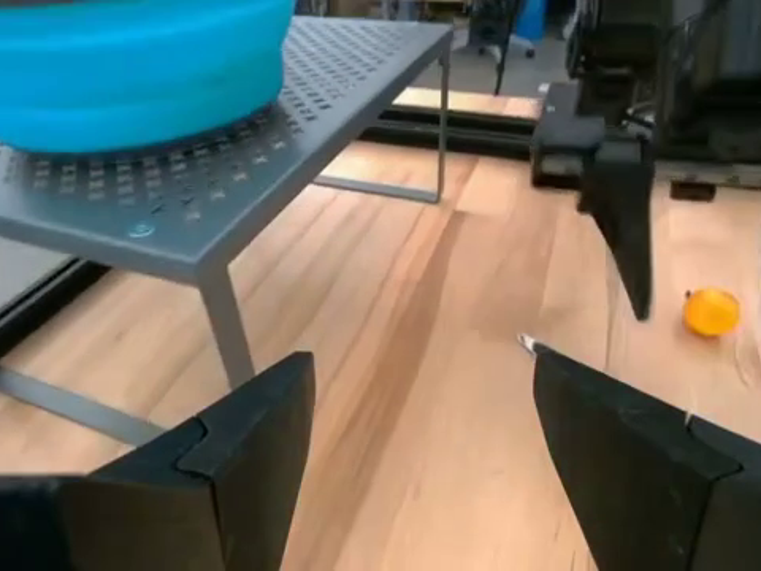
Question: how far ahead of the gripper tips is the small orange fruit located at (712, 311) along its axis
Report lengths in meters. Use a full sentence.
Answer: Measured along the approach axis, the fingertips are short of the small orange fruit located at (712, 311) by 0.210 meters.

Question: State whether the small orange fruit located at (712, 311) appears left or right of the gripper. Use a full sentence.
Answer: To line up with the small orange fruit located at (712, 311), the gripper must shift right.

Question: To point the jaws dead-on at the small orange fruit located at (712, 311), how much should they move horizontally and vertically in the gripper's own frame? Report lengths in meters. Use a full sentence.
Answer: The alignment correction needed for the small orange fruit located at (712, 311) in the end effector's frame is 0.204 meters to the right and 0.070 meters down.

